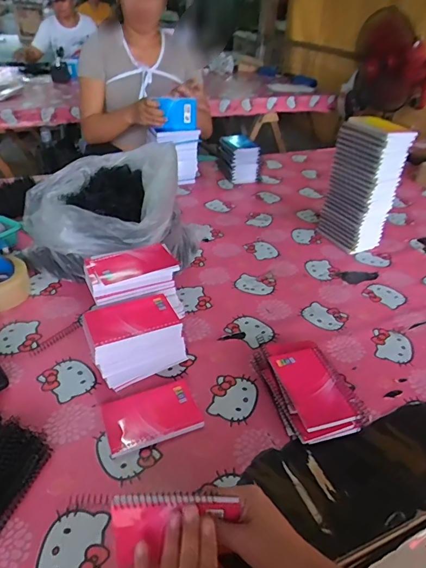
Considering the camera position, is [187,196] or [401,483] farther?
[187,196]

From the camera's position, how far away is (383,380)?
2.187ft

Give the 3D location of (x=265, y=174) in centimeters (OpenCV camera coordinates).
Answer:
(18.1, -37.8, 137.3)

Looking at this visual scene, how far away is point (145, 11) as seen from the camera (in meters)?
1.204

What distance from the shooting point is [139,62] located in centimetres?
127.5

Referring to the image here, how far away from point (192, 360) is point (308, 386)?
199 millimetres

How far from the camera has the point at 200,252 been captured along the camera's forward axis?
951 mm

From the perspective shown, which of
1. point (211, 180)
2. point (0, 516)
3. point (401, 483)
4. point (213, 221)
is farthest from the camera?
point (211, 180)

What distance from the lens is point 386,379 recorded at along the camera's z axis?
670 millimetres

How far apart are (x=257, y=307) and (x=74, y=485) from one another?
44.9 cm

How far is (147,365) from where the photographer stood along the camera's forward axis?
0.625m

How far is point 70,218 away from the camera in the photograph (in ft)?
2.425

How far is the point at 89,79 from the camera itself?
124.7cm

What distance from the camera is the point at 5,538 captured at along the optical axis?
44.2 centimetres

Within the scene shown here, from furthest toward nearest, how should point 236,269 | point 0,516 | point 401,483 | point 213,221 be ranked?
point 213,221, point 236,269, point 401,483, point 0,516

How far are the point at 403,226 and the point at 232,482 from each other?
98.6cm

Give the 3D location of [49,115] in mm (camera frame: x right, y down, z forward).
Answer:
(-842, -867, 2044)

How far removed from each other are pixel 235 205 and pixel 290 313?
0.505 m

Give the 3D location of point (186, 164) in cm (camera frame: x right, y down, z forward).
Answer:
(-8.5, -38.2, 127.6)

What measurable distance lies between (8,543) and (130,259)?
0.409 m

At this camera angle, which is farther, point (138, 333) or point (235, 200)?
point (235, 200)

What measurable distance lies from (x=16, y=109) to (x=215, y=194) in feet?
4.410

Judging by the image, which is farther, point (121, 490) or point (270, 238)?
point (270, 238)
